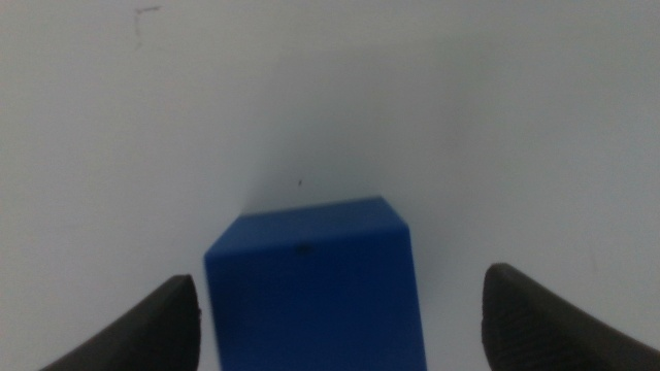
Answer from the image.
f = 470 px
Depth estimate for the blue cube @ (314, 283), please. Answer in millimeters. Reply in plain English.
The distance from the camera to the blue cube @ (314, 283) comes out to 130 mm.
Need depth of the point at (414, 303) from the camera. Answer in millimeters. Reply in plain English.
The depth of the point at (414, 303) is 134 mm.
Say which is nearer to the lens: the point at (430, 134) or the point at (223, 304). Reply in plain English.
Between the point at (430, 134) and the point at (223, 304), the one more in the foreground is the point at (223, 304).
